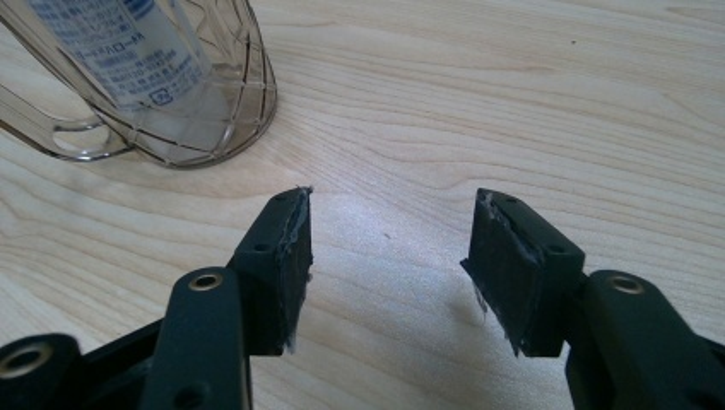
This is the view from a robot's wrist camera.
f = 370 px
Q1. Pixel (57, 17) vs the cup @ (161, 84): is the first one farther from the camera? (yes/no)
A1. No

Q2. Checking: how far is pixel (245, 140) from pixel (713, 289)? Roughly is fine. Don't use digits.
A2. Seven inches

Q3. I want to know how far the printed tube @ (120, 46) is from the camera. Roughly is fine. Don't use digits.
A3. Four inches

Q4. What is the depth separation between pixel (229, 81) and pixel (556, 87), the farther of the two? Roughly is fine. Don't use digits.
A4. One inch

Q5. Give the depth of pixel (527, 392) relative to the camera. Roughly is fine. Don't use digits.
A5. Four inches

